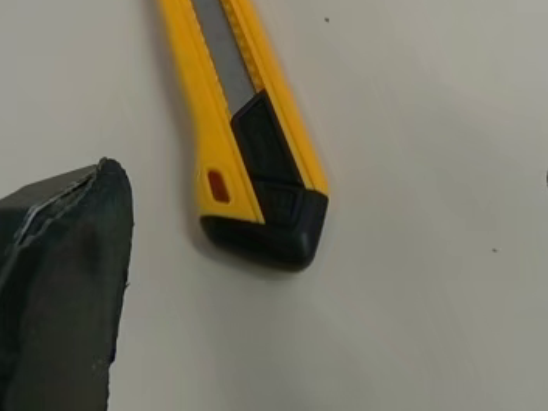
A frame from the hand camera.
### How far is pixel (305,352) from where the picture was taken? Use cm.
about 15.5 cm

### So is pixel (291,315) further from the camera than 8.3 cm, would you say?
yes

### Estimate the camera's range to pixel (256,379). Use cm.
about 15.1 cm

